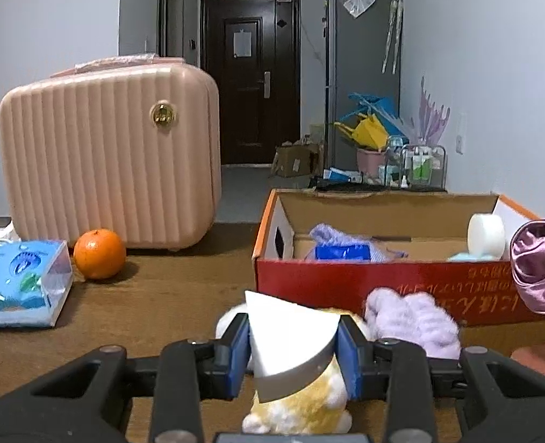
[request] Roughly how far is the red cardboard box at (342,285) from the spot at pixel (102,99) in the actual scene, in centimeters? Answer in JSON.
[reply] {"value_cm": 36}
[request] need distance the white wedge sponge at (289,341) to the lilac fluffy cloth at (415,322)
Give it in centimeters. Answer in JSON.
[reply] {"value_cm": 16}
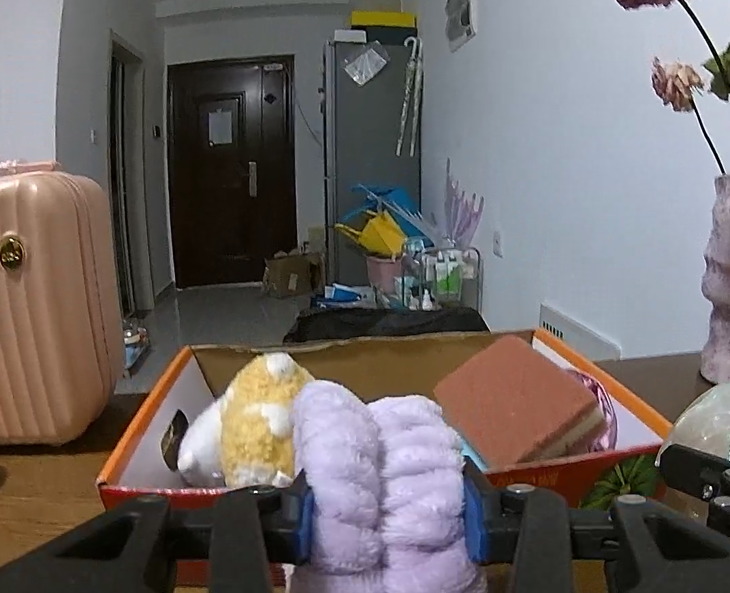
[request] Roughly how far is the fluffy lilac cloth at (387,487) from the orange cardboard box at (138,431) in the actual scene, in centimeters? Answer in JSON.
[reply] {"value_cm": 23}
[request] need distance the yellow plush toy at (255,425) to the brown sponge at (515,408)
Give it in centimeters. Answer in JSON.
[reply] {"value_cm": 15}
